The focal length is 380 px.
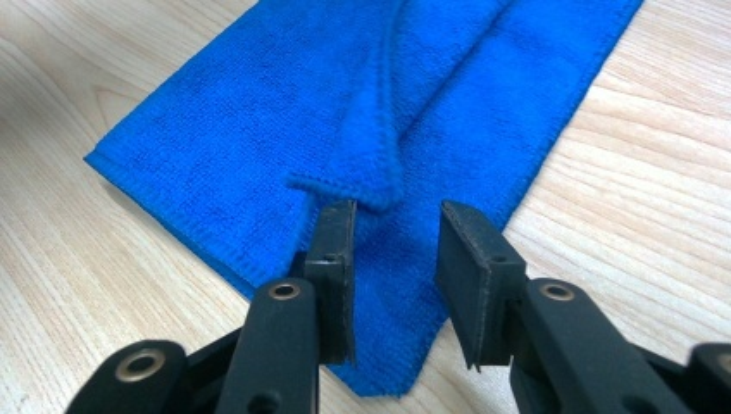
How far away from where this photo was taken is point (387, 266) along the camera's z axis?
0.360ft

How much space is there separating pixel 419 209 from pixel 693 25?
0.503 feet

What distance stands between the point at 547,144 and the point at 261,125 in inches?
4.38

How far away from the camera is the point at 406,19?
16.7 centimetres

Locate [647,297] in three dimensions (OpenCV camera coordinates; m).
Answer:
(0.089, 0.029, 0.117)

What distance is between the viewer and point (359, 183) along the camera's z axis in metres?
0.123

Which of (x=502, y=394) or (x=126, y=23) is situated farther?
(x=126, y=23)

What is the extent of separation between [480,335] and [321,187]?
0.072 meters

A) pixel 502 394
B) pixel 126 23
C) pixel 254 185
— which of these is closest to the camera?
pixel 502 394

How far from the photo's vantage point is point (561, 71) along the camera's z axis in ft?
0.513

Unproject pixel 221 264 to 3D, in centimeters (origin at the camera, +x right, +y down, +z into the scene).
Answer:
(-4.8, 2.0, 12.5)

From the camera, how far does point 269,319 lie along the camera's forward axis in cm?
6.2

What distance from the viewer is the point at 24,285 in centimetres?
14.3

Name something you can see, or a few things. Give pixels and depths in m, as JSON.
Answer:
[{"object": "cloth", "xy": [345, 85], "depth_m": 0.158}]

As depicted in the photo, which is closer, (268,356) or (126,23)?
(268,356)

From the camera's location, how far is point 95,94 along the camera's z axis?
18.5 centimetres

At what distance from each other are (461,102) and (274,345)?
0.129 metres

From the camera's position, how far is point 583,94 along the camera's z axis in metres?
0.152
